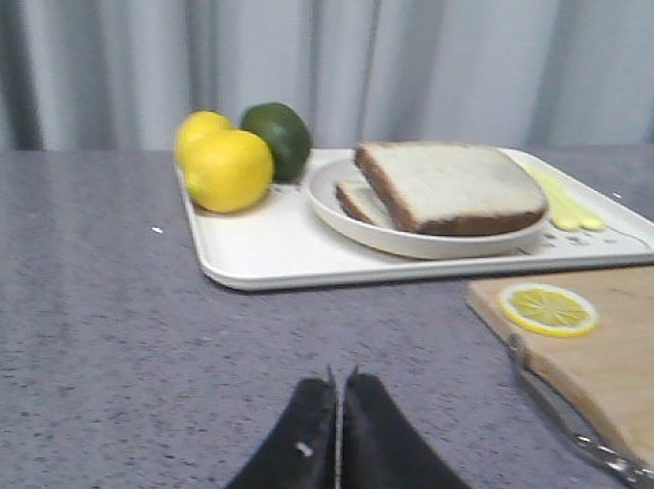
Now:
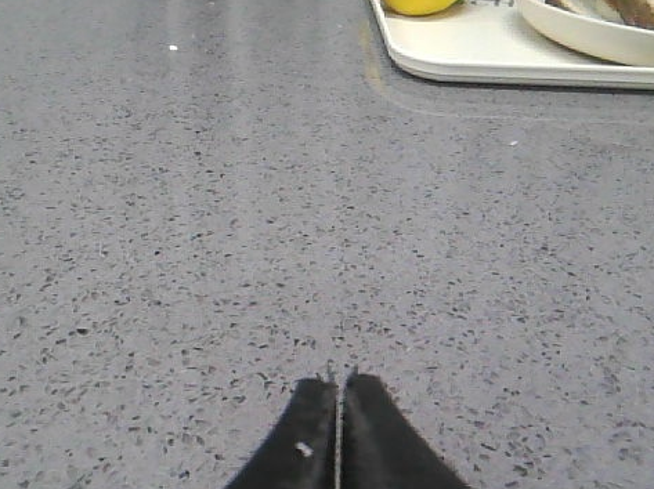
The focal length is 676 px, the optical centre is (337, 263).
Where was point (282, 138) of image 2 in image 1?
[106, 382]
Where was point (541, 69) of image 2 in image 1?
[333, 274]
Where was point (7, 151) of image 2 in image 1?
out of view
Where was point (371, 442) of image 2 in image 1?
on the gripper
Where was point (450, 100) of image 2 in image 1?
[258, 310]
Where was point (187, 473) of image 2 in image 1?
out of view
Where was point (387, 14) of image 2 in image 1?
[200, 215]
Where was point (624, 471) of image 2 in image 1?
out of view
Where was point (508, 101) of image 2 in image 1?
[307, 306]
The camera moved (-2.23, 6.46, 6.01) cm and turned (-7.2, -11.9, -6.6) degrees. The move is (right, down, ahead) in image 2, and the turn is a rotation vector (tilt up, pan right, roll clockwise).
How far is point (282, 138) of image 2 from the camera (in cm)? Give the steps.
Same point in image 1: (106, 382)
Lens distortion: small
Corrected for the turn = (106, 382) rotated by (7.2, 11.9, 6.6) degrees = (250, 274)
Parallax in y = 274 - 138 = 136 px
Pixels from centre = 274 - 263 = 11 px
Depth = (focal length * move down - pixels from centre * move ahead) / parallax = (676 * 6.46 - 11 * 6.01) / 136 = (4366.96 - 66.11) / 136 = 4300.85 / 136 = 31.6 cm
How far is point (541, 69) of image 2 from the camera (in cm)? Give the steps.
Same point in image 1: (333, 274)
Lens distortion: small
Corrected for the turn = (333, 274) rotated by (7.2, 11.9, 6.6) degrees = (479, 196)
Parallax in y = 196 - 69 = 127 px
Pixels from centre = 196 - 263 = -67 px
Depth = (focal length * move down - pixels from centre * move ahead) / parallax = (676 * 6.46 - (-67) * 6.01) / 127 = (4366.96 - (-402.67)) / 127 = 4769.63 / 127 = 37.6 cm
